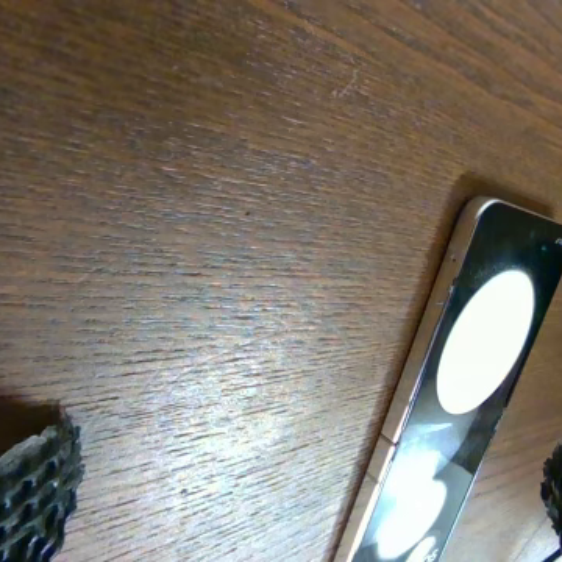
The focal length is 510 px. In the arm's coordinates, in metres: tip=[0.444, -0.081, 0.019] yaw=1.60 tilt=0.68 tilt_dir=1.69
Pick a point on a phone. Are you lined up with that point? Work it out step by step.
Phone: pixel (511, 247)
Going straight down, the gripper lands at: (230, 383)
Gap right in the picture: about 0.099 m
Gap up in the picture: about 0.016 m
Picture right, in the arm's axes = (cos(yaw), sin(yaw)) = (cos(1.60), sin(1.60)) = (-0.029, 1.000)
Picture up, in the arm's axes = (-sin(yaw), cos(yaw)) = (-1.000, -0.029)
Move = gap right * picture right + gap up * picture up = 0.099 * (-0.029, 1.000) + 0.016 * (-1.000, -0.029) = (-0.019, 0.099) m
Target = tip + move = (0.444, -0.081) + (-0.019, 0.099) = (0.425, 0.018) m
Distance to move = sqrt((-0.019)^2 + 0.099^2) = 0.101 m
Lined up (within 0.02 m)? 0.101 >= 0.02, so no
